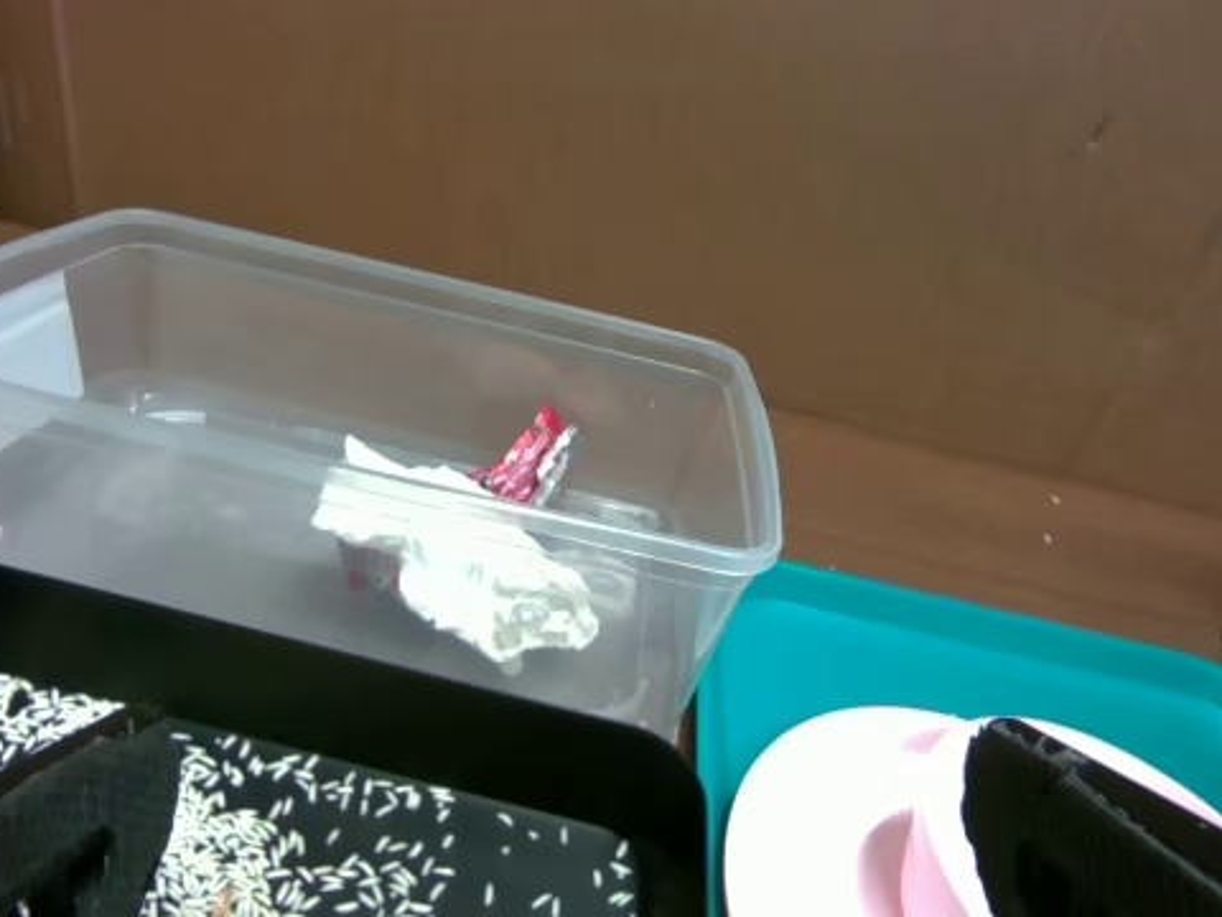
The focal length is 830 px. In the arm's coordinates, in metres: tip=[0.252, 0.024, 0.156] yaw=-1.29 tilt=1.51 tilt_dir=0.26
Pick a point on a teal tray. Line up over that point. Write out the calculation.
Teal tray: pixel (841, 640)
Where the gripper would land: below the image
Offset right in the image ≈ 0.167 m
Offset up in the image ≈ 0.234 m
Image right, in the arm's axes = (cos(yaw), sin(yaw)) = (cos(-1.29), sin(-1.29)) = (0.277, -0.961)
Image up, in the arm's axes = (-sin(yaw), cos(yaw)) = (0.961, 0.277)
Move = offset right · image right + offset up · image up = 0.167 · (0.277, -0.961) + 0.234 · (0.961, 0.277) = (0.271, -0.096) m
Target = tip + move = (0.252, 0.024) + (0.271, -0.096) = (0.523, -0.072) m
Distance to move = √(0.271² + (-0.096)²) = 0.288 m
Lined up before moving (within 0.02 m)? 0.288 ≥ 0.02, so no
